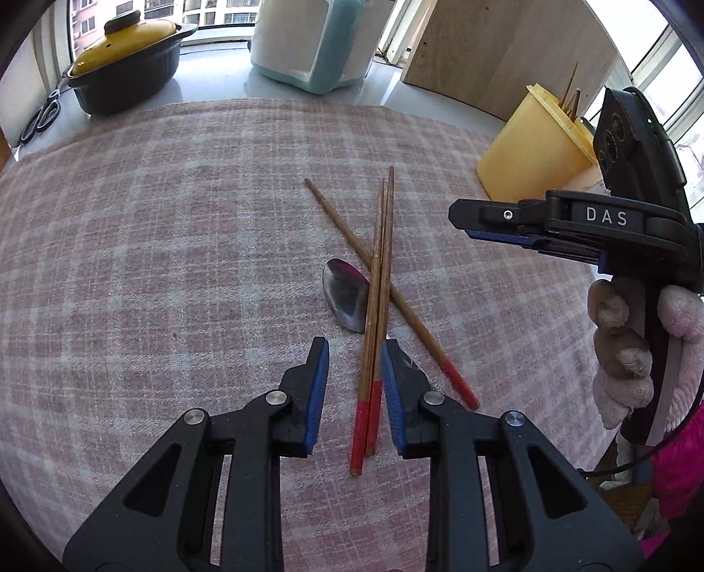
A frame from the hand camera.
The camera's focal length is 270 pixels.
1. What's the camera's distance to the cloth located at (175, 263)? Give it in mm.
151 mm from the camera.
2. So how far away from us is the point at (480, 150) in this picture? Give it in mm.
I'd estimate 331 mm.
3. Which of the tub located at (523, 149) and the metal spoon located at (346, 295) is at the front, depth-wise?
It looks like the metal spoon is nearer.
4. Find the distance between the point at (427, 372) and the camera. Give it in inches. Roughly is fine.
The point at (427, 372) sits about 7 in away.
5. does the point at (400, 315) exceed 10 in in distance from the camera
no
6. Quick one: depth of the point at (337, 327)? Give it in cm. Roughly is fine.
Approximately 17 cm.
